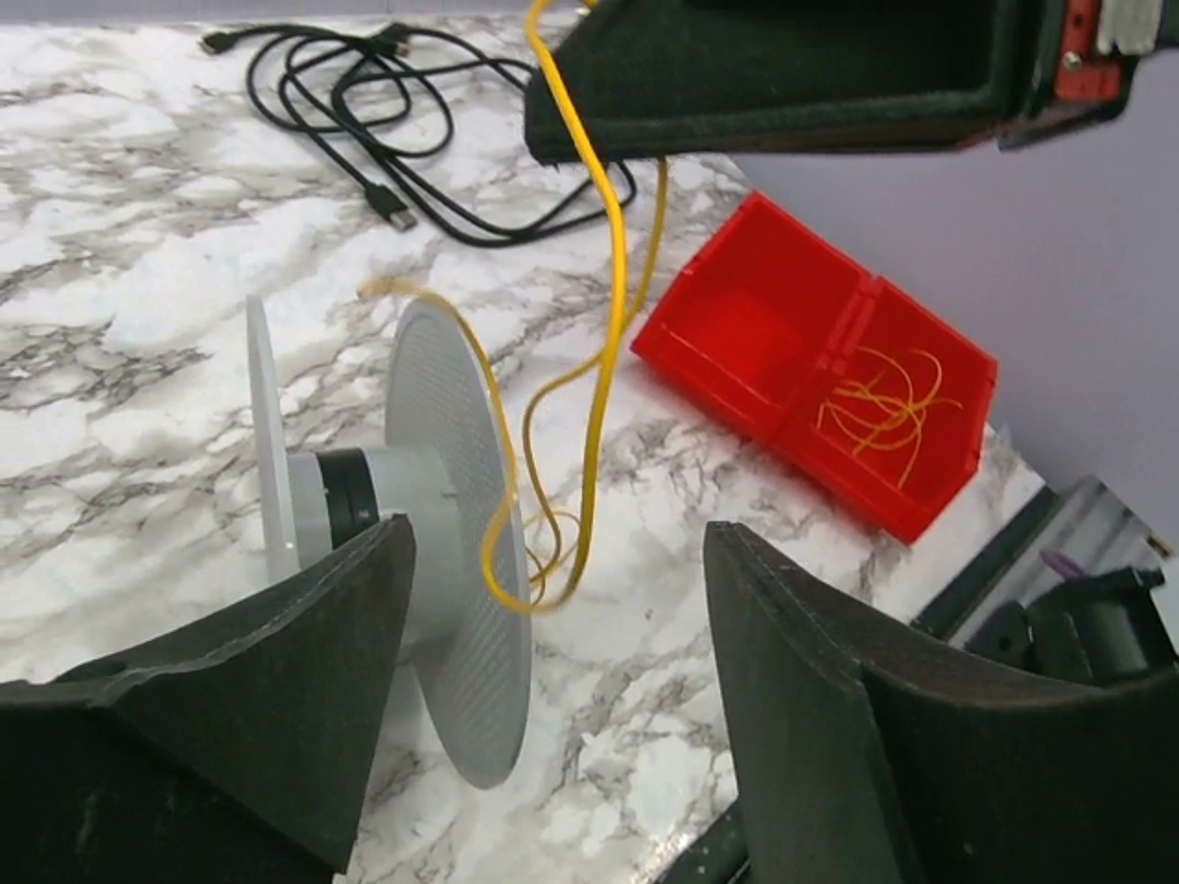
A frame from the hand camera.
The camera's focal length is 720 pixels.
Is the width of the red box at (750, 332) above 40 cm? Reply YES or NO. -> NO.
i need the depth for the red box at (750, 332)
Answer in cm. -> 60.8 cm.
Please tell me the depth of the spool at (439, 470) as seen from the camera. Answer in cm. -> 27.8 cm.
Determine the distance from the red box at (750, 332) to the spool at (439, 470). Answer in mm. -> 397 mm.
